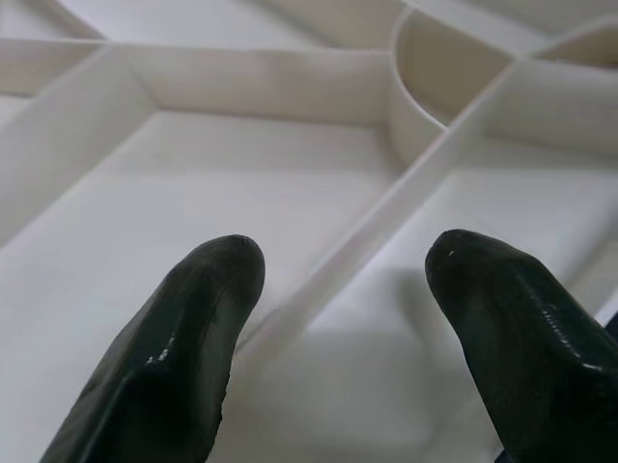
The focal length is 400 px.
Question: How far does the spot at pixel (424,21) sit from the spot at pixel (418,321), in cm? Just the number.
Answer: 9.0

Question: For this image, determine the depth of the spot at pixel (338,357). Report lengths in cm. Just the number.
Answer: 10.4

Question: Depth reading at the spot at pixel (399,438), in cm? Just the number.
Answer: 9.3

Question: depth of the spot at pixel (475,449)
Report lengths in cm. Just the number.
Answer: 8.7

